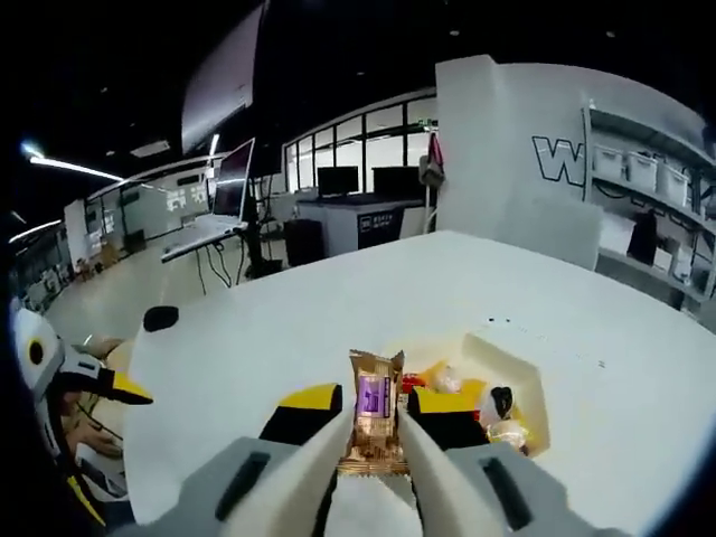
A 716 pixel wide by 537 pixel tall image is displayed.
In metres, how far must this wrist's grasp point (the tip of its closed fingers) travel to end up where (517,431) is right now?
0.142

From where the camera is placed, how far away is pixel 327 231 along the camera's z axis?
93.74 inches

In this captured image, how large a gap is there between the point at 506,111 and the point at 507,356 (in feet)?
8.105

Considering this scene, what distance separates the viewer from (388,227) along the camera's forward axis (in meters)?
2.291

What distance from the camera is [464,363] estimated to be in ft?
0.914

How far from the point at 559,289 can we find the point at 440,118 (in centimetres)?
241.5

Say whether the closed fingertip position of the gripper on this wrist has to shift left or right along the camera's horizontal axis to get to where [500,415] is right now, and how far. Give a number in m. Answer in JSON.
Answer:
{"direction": "right", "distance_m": 0.123}

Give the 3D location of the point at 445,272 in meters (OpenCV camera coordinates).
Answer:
(0.191, -0.017, 0.582)

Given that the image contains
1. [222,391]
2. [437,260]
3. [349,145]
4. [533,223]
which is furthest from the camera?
[349,145]

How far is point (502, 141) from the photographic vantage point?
5.695ft

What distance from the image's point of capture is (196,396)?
0.701 feet

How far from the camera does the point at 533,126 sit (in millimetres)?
1543

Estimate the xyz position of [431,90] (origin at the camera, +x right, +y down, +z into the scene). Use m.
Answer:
(0.801, -2.523, 2.311)

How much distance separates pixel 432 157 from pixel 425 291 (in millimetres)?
2193

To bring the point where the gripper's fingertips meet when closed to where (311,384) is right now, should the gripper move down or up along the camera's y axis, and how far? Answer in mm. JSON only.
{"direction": "down", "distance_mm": 73}

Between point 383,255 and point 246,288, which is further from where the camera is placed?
point 383,255

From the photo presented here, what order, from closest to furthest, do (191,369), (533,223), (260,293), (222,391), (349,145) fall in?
(222,391), (191,369), (260,293), (533,223), (349,145)

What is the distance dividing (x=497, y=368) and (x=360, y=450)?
22.6 cm

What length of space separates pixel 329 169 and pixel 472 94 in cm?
183.1

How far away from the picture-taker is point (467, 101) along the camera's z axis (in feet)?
5.828

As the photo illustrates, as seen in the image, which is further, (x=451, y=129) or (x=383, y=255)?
(x=451, y=129)

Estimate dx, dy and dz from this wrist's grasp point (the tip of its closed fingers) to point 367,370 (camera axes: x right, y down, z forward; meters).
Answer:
(-0.014, 0.002, 0.013)

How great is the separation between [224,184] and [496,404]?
0.903m

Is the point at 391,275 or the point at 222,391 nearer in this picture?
the point at 222,391

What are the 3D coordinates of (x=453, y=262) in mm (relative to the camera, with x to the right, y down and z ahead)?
(236, -48, 646)

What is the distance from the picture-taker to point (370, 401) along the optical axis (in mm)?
122

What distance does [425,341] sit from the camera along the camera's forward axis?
0.949ft
